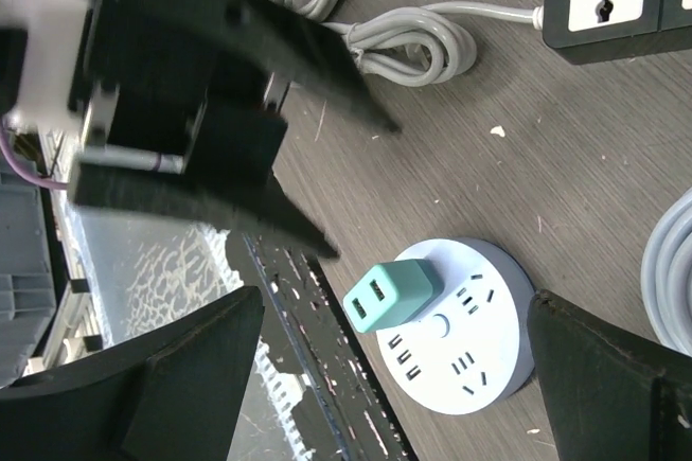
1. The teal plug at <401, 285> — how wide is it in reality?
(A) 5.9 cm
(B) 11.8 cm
(A)
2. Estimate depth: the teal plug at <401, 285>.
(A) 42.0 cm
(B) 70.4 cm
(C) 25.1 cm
(C)
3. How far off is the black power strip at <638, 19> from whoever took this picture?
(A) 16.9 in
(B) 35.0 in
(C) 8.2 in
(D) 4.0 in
(C)
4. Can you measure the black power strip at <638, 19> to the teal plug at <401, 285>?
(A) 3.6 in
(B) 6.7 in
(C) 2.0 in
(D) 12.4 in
(B)
